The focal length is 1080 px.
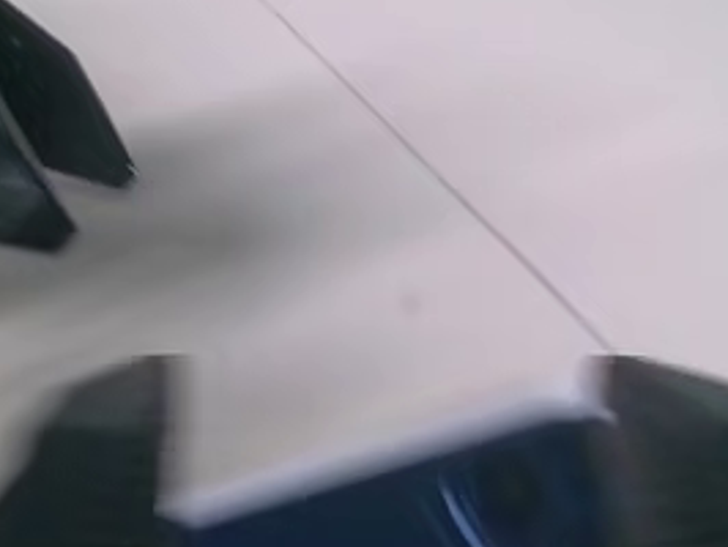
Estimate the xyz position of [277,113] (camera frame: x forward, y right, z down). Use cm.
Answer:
(31.4, -2.5, -4.6)

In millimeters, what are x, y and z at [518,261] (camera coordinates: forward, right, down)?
(281, 39, -3)

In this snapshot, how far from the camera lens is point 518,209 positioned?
300mm

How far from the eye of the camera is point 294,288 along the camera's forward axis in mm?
252

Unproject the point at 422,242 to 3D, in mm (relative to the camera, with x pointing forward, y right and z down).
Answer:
(279, 15, -8)

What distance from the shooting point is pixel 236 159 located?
0.291 metres

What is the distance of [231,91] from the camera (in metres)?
0.318

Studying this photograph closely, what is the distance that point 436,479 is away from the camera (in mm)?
190

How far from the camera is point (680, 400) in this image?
0.283 ft

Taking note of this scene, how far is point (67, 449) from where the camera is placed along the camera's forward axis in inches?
3.14

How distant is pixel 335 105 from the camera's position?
0.324m

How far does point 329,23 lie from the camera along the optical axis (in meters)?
0.364
